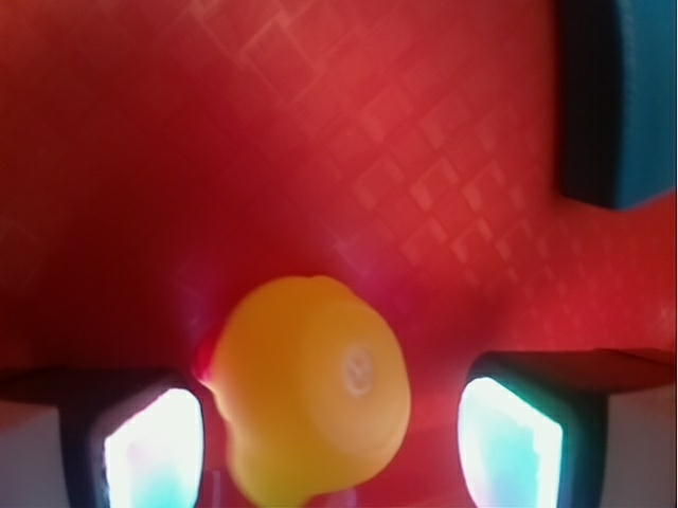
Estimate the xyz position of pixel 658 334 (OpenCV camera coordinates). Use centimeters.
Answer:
(13.7, 3.1, 12.8)

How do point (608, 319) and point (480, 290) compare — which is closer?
point (480, 290)

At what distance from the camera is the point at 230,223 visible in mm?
64

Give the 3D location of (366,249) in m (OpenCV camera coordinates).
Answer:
(0.009, -0.002, 0.075)

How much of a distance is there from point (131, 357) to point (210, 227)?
0.030m

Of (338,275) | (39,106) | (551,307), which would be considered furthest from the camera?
(551,307)

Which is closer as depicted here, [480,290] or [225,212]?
[225,212]

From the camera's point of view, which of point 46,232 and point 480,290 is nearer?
point 46,232

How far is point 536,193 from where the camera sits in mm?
84

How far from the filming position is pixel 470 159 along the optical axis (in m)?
0.076

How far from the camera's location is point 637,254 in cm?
10.5

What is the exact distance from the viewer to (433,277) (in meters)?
0.083

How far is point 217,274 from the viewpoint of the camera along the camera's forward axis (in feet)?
0.219

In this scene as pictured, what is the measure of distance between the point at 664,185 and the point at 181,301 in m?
0.112

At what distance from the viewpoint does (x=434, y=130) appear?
0.071m

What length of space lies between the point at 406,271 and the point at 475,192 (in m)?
0.024

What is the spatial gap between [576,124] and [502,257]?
0.035 metres

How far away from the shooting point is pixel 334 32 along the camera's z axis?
0.193ft

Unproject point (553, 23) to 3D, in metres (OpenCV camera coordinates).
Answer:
(0.051, -0.051, 0.070)

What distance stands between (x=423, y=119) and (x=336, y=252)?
0.105 ft

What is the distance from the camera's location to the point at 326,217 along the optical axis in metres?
0.070

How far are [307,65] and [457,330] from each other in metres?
0.072

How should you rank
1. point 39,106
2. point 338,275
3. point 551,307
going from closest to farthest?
1. point 39,106
2. point 338,275
3. point 551,307
